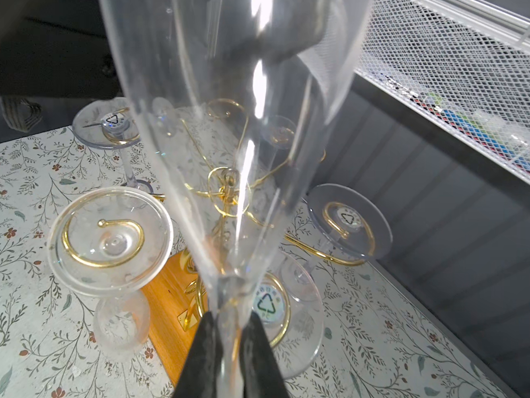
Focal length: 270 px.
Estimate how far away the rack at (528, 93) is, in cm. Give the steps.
Physical span ≈ 17.2 cm
Opposite edges: (472, 146), (525, 18)
Span in pixels = √((525 − 472)² + (146 − 18)²) = 139 px
Depth = focal length × physical span / span in pixels = 270 × 17.2 / 139 = 33.4 cm
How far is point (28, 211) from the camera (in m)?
0.53
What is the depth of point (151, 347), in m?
0.42
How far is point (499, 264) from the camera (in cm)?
47.2
